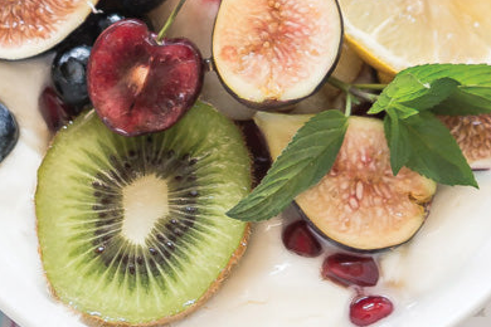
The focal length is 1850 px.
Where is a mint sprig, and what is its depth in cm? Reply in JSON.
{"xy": [402, 130], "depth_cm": 40.0}
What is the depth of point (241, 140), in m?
0.41
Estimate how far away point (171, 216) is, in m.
0.41
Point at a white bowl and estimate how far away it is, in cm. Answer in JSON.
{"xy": [6, 190], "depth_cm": 41.7}
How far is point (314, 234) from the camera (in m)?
0.41
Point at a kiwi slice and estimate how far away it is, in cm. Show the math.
Position in the image: (140, 216)
Edges: (52, 289), (241, 136)
Size in the image = sqrt((241 - 52)^2 + (289 - 136)^2) = 243 px
Physical size: about 5.4 cm
Distance from the camera = focal length * physical size / size in the image = 1850 * 5.4 / 243 = 41.1 cm
